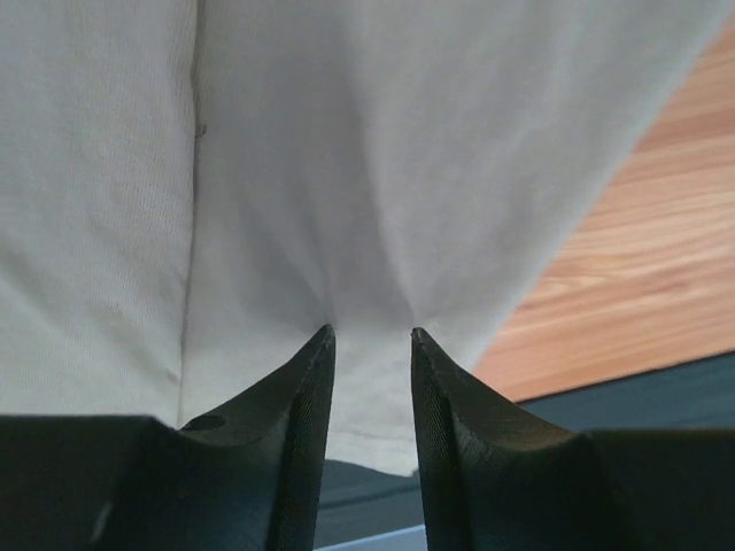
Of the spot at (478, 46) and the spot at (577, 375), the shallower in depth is the spot at (478, 46).
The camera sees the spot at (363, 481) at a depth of 9.3 inches.
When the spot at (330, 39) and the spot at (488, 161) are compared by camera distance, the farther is the spot at (488, 161).
